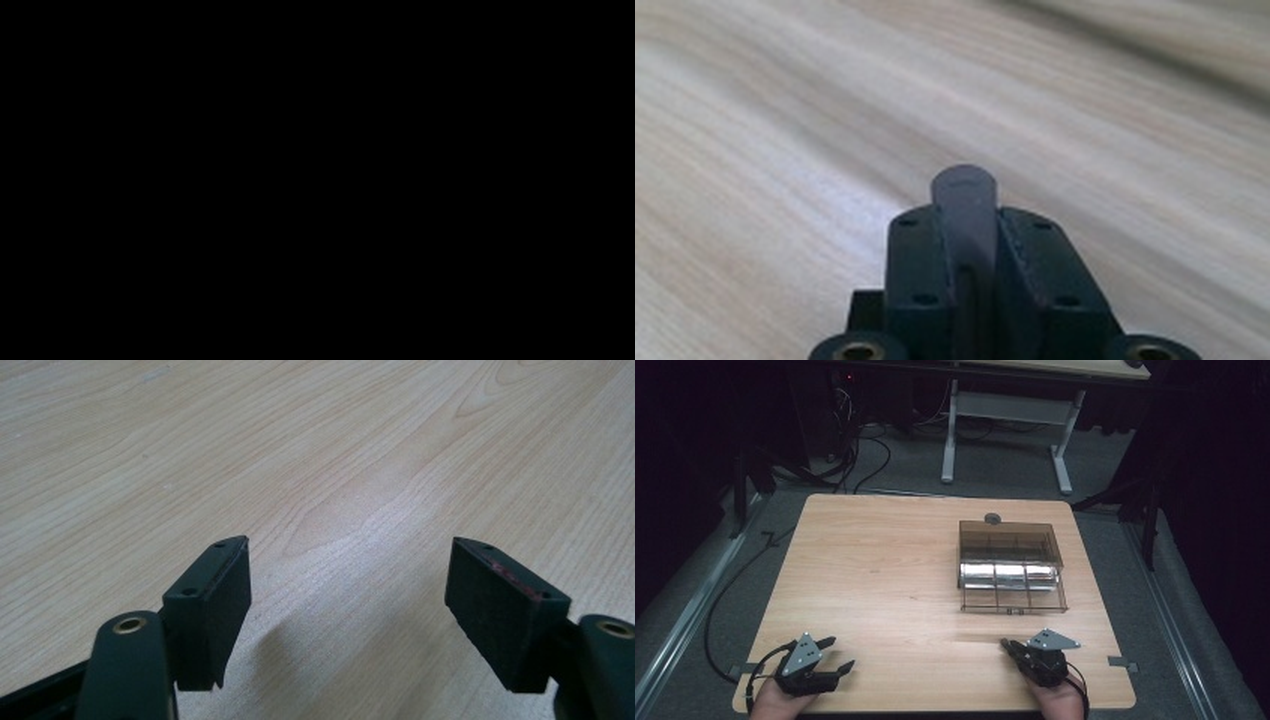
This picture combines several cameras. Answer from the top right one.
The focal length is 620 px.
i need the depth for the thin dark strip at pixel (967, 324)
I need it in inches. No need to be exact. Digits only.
4
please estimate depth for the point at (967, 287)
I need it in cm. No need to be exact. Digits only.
10
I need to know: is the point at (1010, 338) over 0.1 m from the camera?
no
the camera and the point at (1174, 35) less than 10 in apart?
yes
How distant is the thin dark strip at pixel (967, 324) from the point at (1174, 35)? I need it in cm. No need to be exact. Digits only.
11
